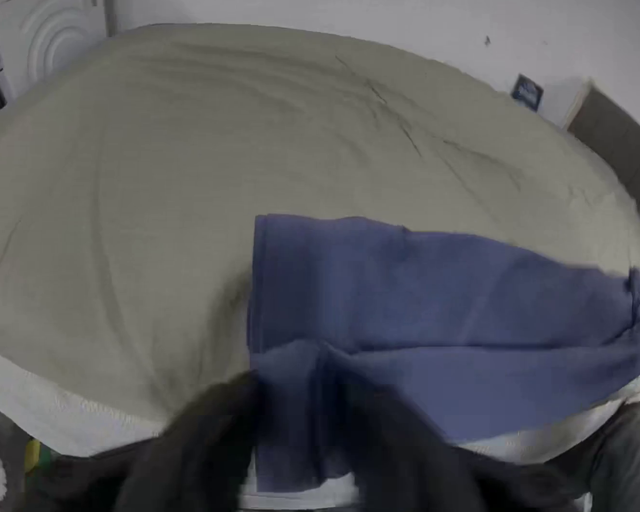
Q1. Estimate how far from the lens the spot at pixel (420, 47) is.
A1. It's roughly 847 millimetres from the lens.

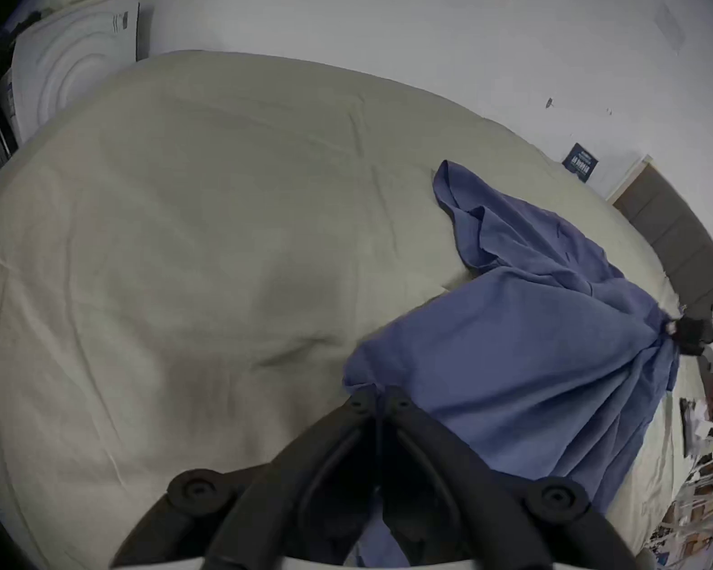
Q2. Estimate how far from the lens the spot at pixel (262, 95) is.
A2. It's roughly 321 millimetres from the lens.

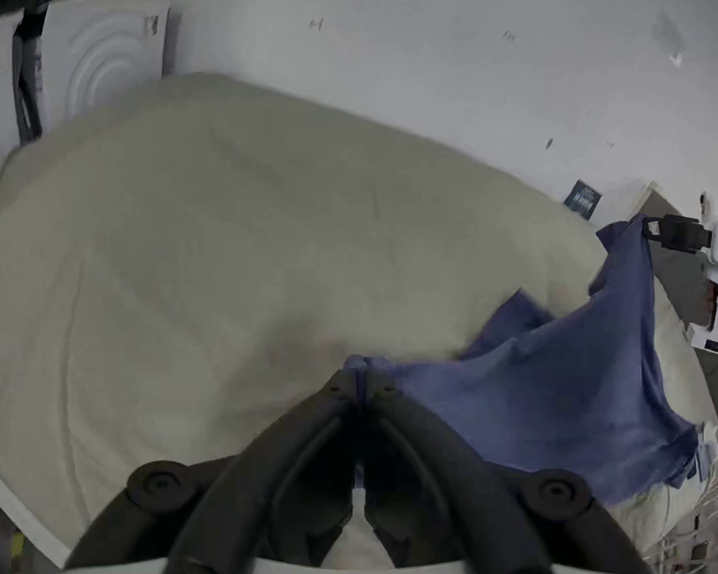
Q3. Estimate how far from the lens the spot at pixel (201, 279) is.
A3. It's roughly 265 millimetres from the lens.

